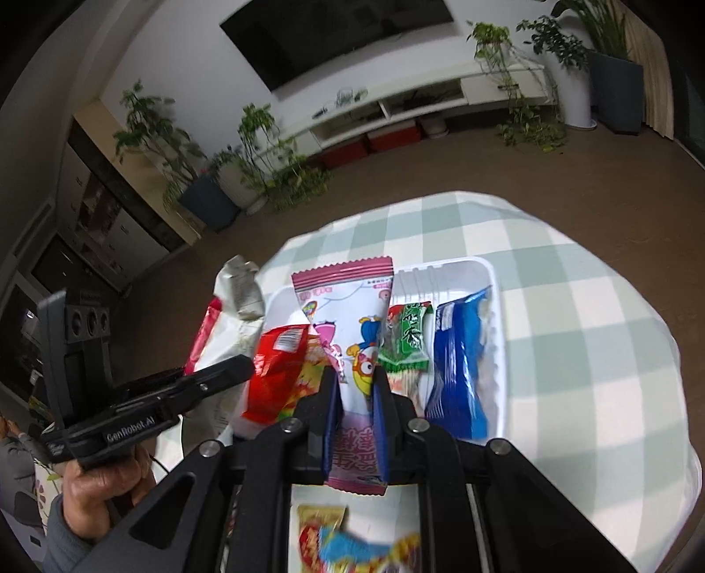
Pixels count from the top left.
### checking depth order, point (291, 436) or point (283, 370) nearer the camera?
Point (291, 436).

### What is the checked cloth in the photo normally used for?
It is used to cover and protect a table.

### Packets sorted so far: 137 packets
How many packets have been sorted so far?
137 packets

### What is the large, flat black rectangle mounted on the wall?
It is a television.

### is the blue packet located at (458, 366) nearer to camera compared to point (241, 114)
Yes.

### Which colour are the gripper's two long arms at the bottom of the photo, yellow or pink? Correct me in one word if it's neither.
Black

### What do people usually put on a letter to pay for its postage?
A stamp

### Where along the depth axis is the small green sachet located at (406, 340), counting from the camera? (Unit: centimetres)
23 centimetres.

